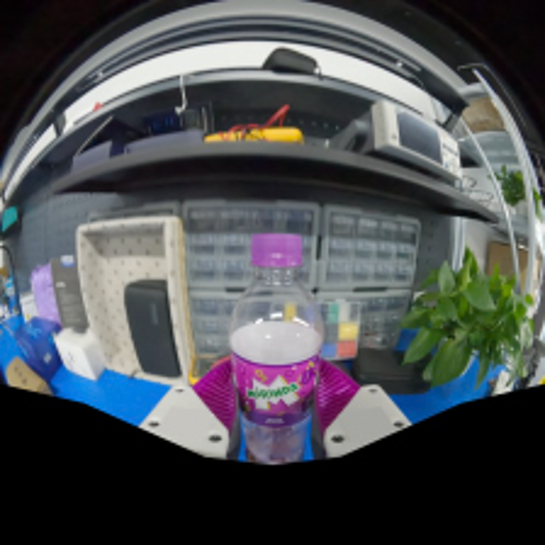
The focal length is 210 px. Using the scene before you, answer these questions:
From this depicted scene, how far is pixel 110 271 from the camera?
385 millimetres

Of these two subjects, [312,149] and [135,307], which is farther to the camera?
[135,307]

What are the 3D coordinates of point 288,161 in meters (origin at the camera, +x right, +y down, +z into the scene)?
(0.023, -0.168, 0.295)

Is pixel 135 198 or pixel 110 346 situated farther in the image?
pixel 135 198

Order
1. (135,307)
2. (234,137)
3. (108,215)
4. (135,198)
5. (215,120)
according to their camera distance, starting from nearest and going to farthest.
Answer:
1. (234,137)
2. (135,307)
3. (108,215)
4. (215,120)
5. (135,198)

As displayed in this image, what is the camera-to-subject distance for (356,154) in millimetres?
261

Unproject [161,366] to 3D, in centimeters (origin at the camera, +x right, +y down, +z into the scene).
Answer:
(-23.6, 20.0, 37.2)

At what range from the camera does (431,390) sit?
12.98 inches

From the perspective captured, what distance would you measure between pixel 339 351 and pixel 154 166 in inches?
20.00

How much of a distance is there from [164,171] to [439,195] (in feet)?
1.898

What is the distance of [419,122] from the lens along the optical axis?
0.205 meters

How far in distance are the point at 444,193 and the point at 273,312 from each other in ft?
1.377

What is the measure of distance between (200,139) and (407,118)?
36.3 centimetres

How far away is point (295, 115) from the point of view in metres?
0.489

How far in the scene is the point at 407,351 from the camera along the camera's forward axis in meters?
0.342

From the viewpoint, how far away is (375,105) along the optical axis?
0.221 m

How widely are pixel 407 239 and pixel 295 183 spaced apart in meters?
0.336

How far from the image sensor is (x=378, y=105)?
214mm

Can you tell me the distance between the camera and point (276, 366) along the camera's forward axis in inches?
3.80

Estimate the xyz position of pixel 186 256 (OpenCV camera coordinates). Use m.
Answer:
(-0.179, -0.031, 0.412)

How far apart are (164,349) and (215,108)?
1.958 ft

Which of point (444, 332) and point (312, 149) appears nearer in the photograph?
point (312, 149)

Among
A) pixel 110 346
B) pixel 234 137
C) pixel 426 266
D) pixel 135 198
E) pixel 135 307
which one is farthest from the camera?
pixel 426 266
